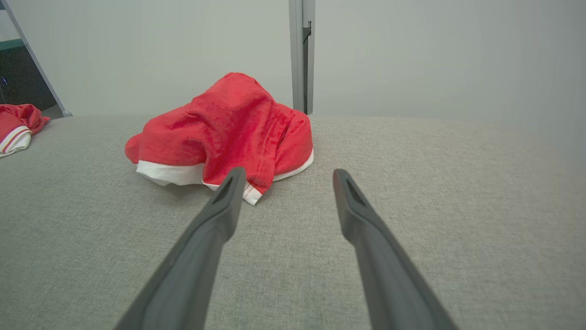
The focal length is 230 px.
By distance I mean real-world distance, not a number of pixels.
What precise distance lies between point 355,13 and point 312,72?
179 mm

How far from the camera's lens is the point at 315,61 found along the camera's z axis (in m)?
0.638

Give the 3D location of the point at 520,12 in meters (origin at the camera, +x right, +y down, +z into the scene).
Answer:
(0.528, -0.348, 0.484)

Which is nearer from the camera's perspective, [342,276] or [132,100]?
[342,276]

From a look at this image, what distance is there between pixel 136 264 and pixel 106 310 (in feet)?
0.112

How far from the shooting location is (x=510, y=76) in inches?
21.87

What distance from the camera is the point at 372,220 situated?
7.8 cm

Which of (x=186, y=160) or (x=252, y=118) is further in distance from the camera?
(x=252, y=118)

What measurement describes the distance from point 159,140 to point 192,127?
30 mm

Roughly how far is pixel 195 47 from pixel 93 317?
71.0 cm

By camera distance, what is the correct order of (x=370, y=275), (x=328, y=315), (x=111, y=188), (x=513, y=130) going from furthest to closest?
1. (x=513, y=130)
2. (x=111, y=188)
3. (x=328, y=315)
4. (x=370, y=275)

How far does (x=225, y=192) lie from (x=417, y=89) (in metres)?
0.689

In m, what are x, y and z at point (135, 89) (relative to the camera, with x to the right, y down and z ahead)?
(-0.562, -0.261, 0.789)

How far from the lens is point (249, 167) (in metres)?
0.215

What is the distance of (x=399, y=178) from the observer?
0.810 ft

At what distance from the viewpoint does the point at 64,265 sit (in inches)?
7.04

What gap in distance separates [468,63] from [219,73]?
27.43 inches

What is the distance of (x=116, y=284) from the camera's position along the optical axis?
0.165m

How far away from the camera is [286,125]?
0.853ft

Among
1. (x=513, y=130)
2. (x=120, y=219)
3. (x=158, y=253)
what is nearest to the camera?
(x=158, y=253)

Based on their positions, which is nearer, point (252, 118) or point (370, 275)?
point (370, 275)

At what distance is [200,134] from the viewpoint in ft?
0.654

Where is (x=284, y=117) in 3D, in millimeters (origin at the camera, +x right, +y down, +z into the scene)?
(-9, -53, 263)
